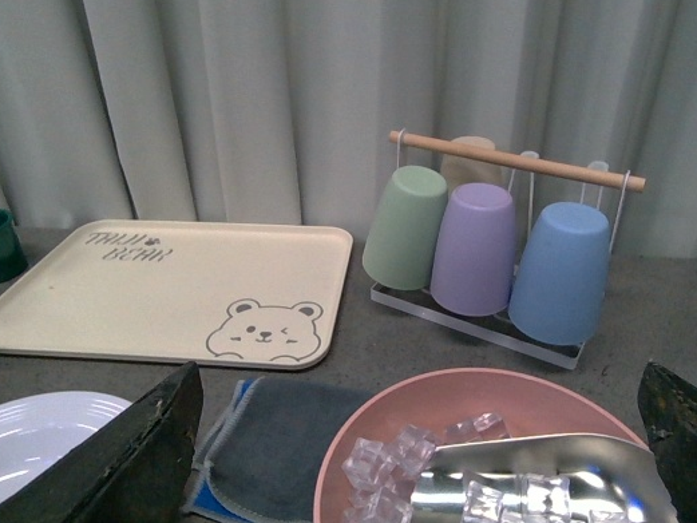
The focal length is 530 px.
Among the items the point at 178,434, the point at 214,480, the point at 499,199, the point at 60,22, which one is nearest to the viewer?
the point at 178,434

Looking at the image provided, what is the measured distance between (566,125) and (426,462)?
0.483 metres

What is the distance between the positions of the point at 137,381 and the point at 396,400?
277 millimetres

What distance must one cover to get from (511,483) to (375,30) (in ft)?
1.531

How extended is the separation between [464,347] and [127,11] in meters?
0.506

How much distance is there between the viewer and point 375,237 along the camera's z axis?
529 mm

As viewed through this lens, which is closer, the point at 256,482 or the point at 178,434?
the point at 178,434

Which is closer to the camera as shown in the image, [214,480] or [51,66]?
[214,480]

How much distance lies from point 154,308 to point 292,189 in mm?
231

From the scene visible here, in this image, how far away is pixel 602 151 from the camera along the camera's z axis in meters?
0.615

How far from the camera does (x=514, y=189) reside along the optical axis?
55.7 cm

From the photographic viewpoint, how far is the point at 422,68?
603 millimetres

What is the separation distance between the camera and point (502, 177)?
55.4cm

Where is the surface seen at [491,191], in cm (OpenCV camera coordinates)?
(12.6, -6.1, 46.3)

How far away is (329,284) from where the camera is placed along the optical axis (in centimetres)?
63.1

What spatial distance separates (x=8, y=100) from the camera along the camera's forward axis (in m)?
0.680

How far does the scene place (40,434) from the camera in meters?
0.428

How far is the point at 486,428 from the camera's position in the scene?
1.157 ft

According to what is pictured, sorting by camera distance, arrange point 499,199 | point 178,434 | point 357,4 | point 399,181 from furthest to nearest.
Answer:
point 357,4
point 399,181
point 499,199
point 178,434

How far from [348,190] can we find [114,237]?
329 mm

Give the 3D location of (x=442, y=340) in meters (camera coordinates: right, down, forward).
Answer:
(0.096, 0.081, 0.543)

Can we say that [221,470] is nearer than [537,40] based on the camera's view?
Yes

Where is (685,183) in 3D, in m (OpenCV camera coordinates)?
(0.419, -0.096, 0.643)
